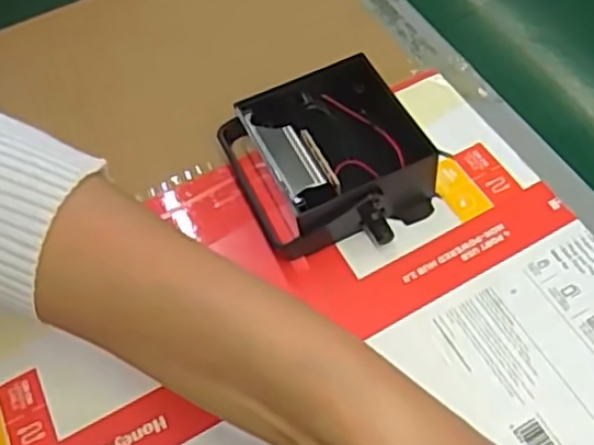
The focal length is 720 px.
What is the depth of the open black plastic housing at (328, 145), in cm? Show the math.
Opposite edges: (252, 214), (428, 137)
True size ~ 10.5 cm
Apparent size = sqrt((428 - 252)**2 + (214 - 137)**2) = 192 px
Depth = focal length * true size / apparent size = 720 * 10.5 / 192 = 39.4 cm
